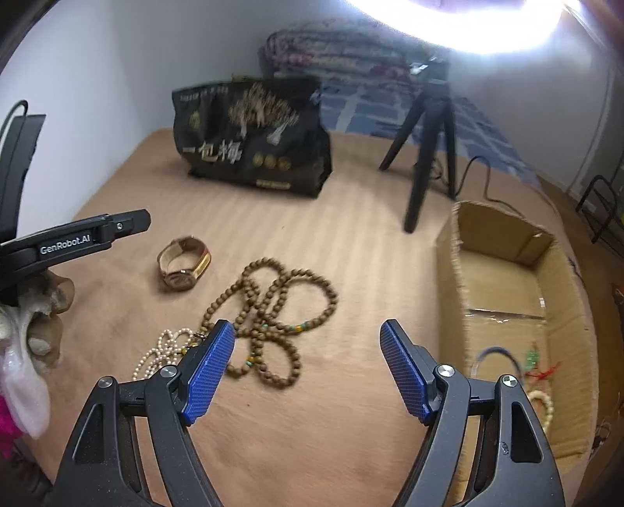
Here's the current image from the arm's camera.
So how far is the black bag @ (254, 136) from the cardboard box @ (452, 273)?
~25.9 cm

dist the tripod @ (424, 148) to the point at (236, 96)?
~22.5 cm

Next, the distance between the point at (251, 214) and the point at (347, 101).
~55.7 cm

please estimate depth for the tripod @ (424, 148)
~21.6 cm

